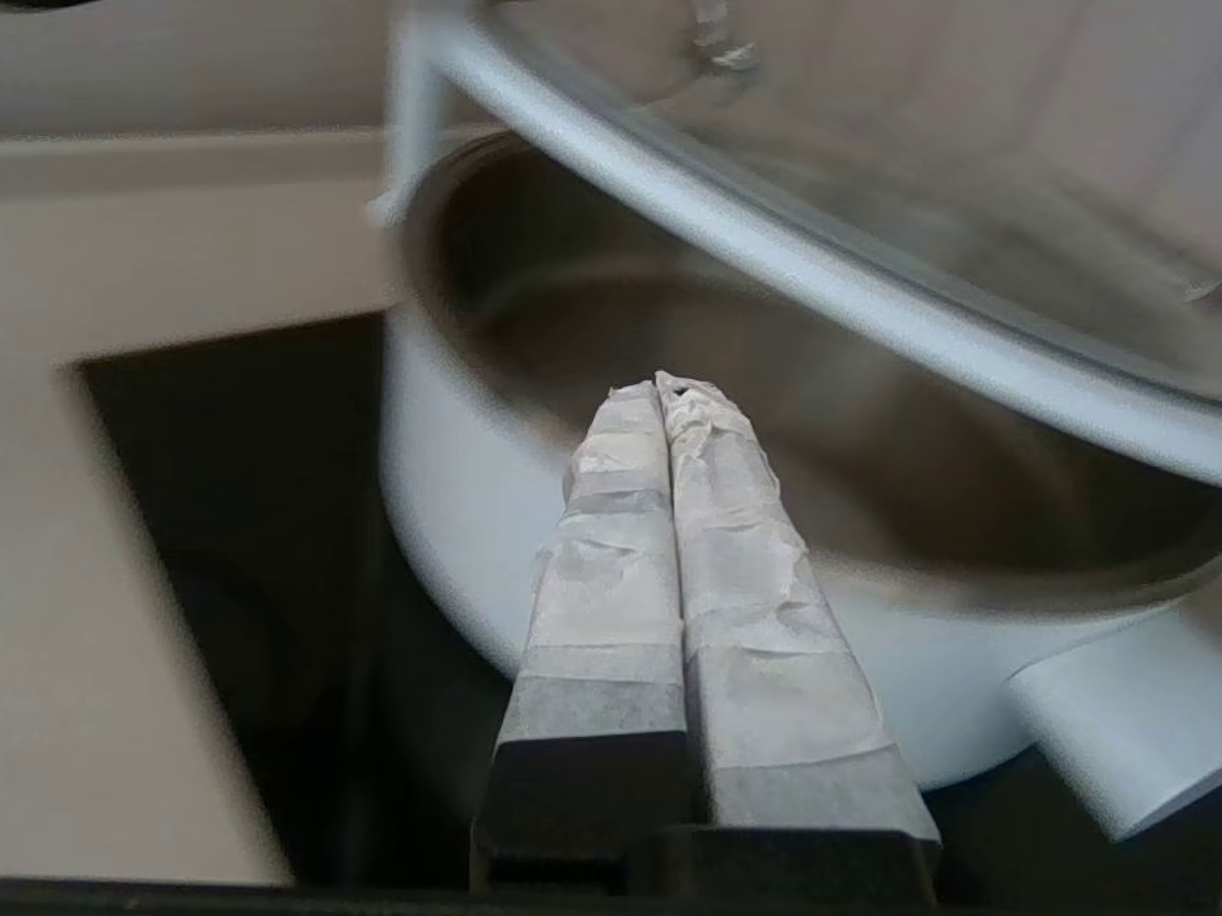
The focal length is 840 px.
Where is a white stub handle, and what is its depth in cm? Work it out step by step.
Pixel: (1154, 719)
Endpoints: (1115, 632), (1208, 792)
Span in the image = √((1208 − 1115)² + (792 − 632)²) = 185 px
Physical span ≈ 4.6 cm
Depth = focal length × physical span ÷ span in the image = 840 × 4.6 ÷ 185 = 20.9 cm
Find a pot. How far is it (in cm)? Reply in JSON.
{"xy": [460, 499], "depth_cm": 26.7}
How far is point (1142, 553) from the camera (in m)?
0.260
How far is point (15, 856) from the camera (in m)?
0.218
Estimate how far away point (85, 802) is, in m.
0.232
